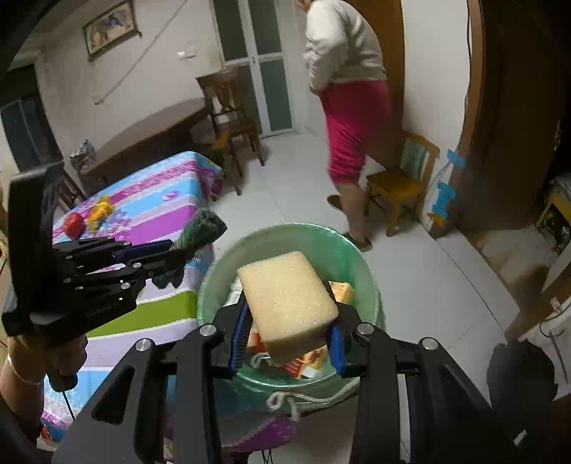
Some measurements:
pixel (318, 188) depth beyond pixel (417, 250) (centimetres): 46.9
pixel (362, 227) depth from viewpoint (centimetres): 101.4
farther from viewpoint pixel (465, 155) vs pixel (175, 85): pixel (175, 85)
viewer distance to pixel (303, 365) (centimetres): 25.4
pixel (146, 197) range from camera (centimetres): 45.1
